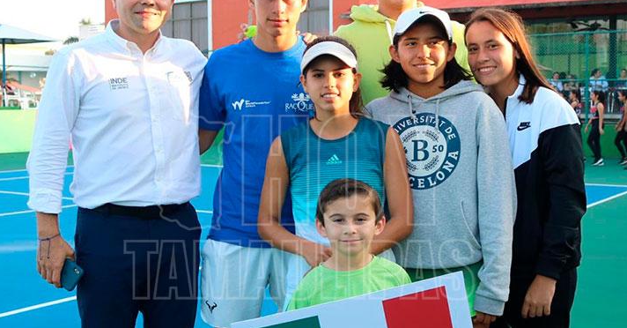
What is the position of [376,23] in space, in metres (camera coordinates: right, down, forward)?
(0.29, -0.64, 3.59)

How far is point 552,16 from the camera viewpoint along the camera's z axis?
23.2 meters

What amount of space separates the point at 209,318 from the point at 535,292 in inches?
55.7

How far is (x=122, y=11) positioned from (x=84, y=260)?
1.05 m

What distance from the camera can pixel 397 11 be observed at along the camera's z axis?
141 inches

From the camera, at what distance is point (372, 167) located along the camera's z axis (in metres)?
3.03

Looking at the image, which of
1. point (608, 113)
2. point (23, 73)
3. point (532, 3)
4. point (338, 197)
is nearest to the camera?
point (338, 197)

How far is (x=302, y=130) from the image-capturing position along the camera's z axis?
312cm

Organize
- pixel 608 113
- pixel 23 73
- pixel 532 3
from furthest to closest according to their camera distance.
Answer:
1. pixel 23 73
2. pixel 532 3
3. pixel 608 113

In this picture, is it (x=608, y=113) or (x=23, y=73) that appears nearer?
(x=608, y=113)

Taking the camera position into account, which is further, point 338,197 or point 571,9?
point 571,9

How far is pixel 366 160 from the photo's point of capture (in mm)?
3024

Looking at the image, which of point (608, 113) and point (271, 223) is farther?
point (608, 113)

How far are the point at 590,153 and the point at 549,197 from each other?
15772 millimetres

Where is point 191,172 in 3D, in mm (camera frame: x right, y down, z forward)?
(-530, 36, 3449)

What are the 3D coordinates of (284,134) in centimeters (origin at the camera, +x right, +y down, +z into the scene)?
(-11, -12, 314)

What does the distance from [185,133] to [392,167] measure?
95cm

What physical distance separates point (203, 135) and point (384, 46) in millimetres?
921

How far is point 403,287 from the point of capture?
2.64 meters

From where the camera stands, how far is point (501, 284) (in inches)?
115

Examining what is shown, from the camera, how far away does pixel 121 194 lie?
10.7 feet

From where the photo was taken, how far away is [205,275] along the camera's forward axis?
3572mm

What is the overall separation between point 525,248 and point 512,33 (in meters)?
0.86
